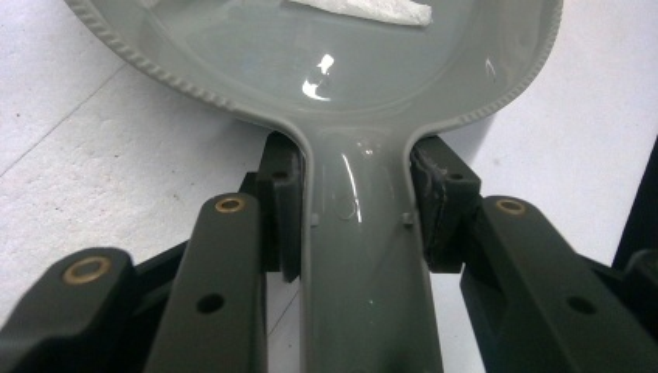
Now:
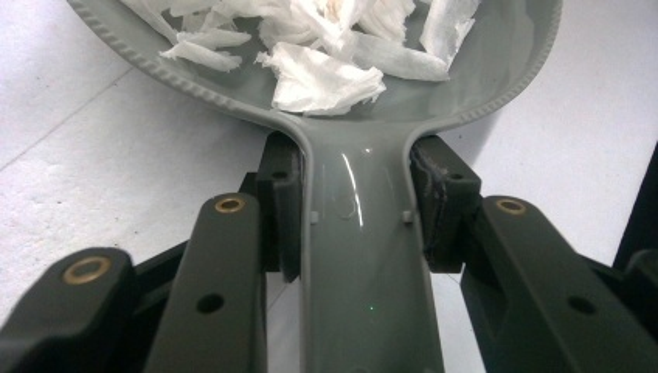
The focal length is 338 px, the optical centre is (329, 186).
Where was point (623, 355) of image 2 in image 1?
on the gripper
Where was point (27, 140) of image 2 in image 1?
[78, 96]
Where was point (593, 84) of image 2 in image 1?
[614, 36]
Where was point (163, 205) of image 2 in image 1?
[216, 158]
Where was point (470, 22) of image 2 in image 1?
out of view
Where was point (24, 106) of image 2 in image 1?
[70, 62]
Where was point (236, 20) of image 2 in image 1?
out of view
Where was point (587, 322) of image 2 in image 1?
on the gripper
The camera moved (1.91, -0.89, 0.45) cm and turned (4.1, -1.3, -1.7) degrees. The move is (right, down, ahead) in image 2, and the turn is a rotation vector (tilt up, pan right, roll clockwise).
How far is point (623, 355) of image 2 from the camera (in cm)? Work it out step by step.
In image 1: it moves with the camera, so can't triangulate
Estimated depth: about 4.5 cm
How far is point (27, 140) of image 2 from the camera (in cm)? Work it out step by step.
In image 1: (78, 96)
Lens distortion: small
Without the rotation = (78, 96) rotated by (-4.1, 1.3, 1.7) degrees = (96, 116)
Parallax in x = 96 - 27 = 69 px
Pixels from centre = 96 - 329 = -233 px
Depth = (focal length * move right - pixels from centre * move ahead) / parallax = (338 * 1.91 - (-233) * 0.45) / 69 = (645.58 - (-104.85)) / 69 = 750.43 / 69 = 10.9 cm
